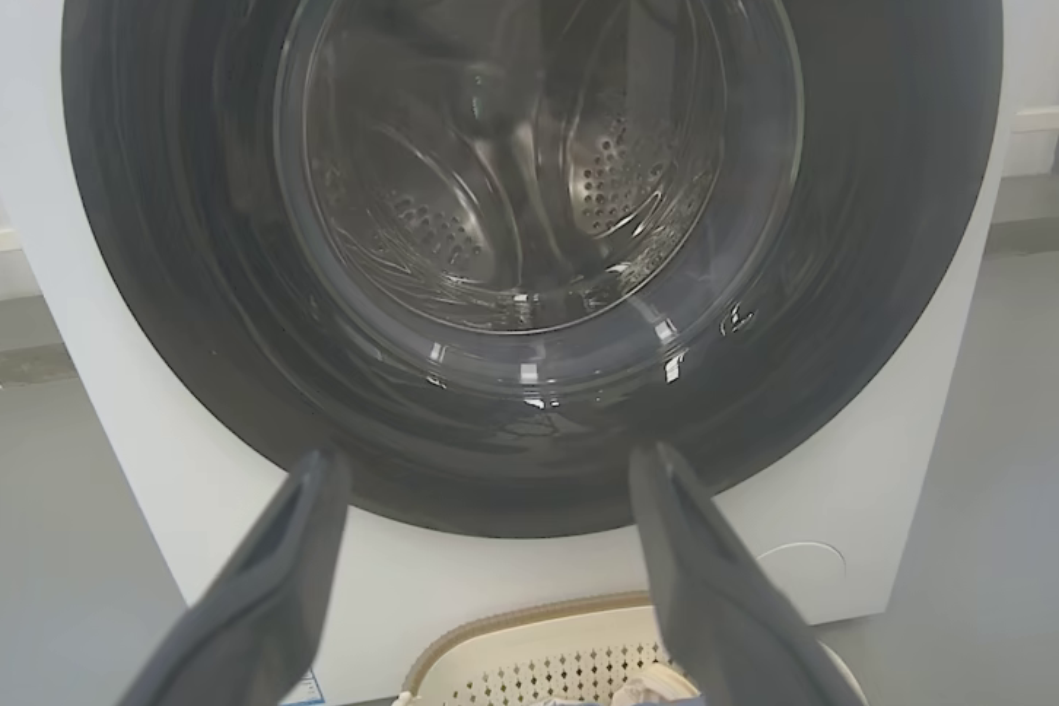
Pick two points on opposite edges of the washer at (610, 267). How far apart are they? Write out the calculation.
Actual span ≈ 57.5 cm
Edge pixels: (34, 267), (975, 267)
Span in pixels = 975 − 34 = 941 px
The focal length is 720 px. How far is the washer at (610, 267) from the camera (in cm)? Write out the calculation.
Depth = focal length × actual span / span in pixels = 720 × 57.5 / 941 = 44.0 cm
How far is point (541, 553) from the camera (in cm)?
53.8
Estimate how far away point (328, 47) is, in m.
0.37
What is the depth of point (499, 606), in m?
0.56
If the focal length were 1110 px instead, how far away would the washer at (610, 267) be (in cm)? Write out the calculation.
Depth = focal length × actual span / span in pixels = 1110 × 57.5 / 941 = 67.8 cm
